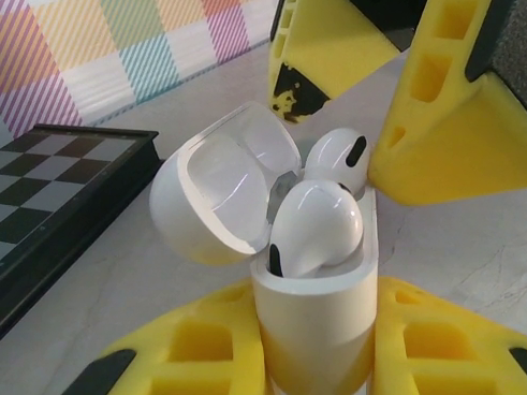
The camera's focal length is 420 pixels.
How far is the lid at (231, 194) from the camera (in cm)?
7.1
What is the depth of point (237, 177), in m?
0.08
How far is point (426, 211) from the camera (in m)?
0.39
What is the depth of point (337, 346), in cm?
6.4
